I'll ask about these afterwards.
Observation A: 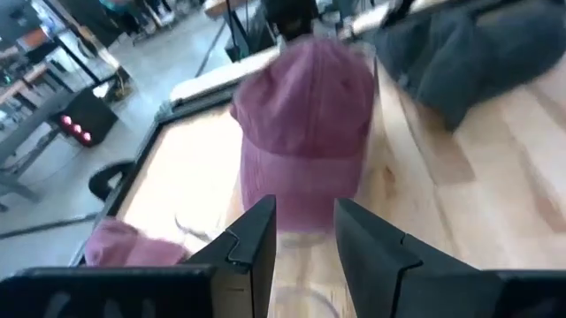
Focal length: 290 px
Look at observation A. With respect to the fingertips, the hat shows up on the left side of the frame.
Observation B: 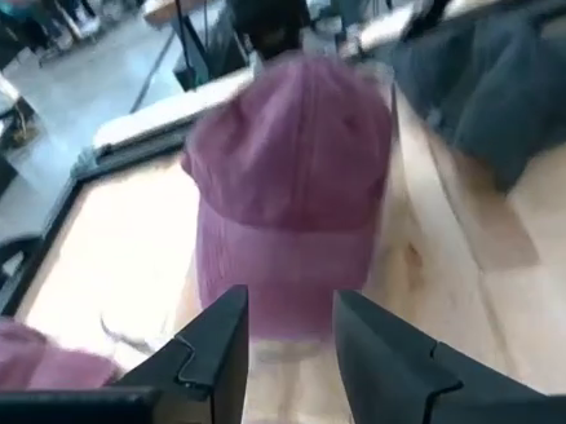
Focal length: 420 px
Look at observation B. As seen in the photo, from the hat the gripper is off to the right.
